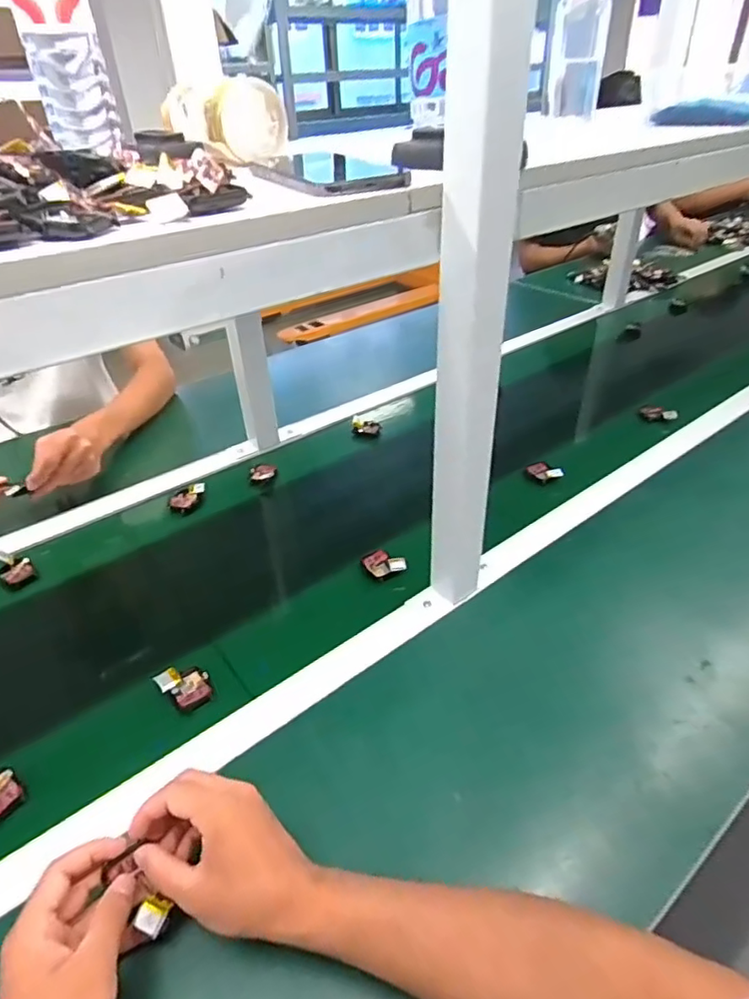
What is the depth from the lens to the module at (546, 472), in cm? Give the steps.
Edge pixels: (526, 467), (561, 478)
Real span across the view ≈ 5.4 cm
Span in pixels = √((561 - 526)² + (478 - 467)²) = 37 px
Focal length ≈ 570 px
Distance = focal length × real span / span in pixels = 570 × 5.4 / 37 = 83.2 cm
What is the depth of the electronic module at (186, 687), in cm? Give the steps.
Edge pixels: (156, 686), (212, 686)
Real span across the view ≈ 5.6 cm
Span in pixels = 212 - 156 = 56 px
Distance = focal length × real span / span in pixels = 570 × 5.6 / 56 = 57.0 cm
